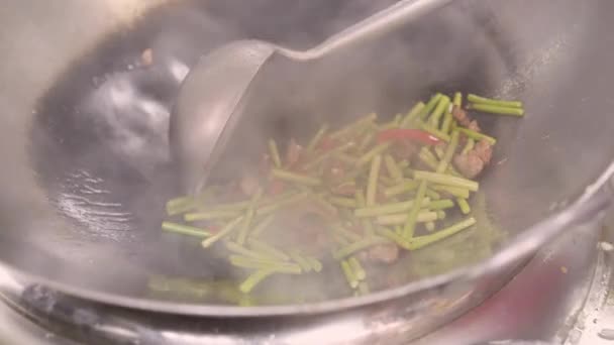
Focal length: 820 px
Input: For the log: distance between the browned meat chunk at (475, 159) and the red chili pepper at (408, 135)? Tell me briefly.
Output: They're about 1.8 in apart.
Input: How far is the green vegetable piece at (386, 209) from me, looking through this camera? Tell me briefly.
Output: It's 19.1 in away.
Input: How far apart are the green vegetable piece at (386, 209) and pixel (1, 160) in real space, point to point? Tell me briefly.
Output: Roughly 8.6 in in a straight line.
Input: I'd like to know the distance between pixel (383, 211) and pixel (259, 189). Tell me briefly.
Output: roughly 3.0 in
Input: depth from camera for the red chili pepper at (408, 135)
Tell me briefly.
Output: It's roughly 20.4 in from the lens.
